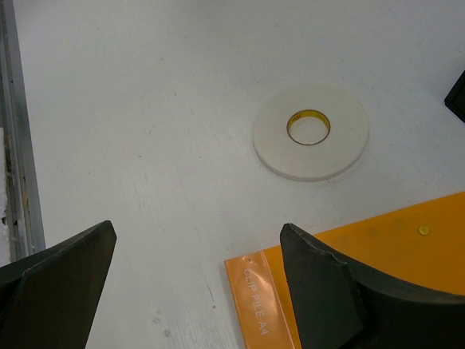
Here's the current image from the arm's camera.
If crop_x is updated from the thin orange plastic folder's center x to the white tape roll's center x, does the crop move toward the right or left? Left
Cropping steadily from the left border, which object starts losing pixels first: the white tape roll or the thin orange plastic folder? The white tape roll
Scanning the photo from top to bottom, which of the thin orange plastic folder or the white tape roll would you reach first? The white tape roll
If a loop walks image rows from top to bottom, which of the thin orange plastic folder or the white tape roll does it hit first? The white tape roll
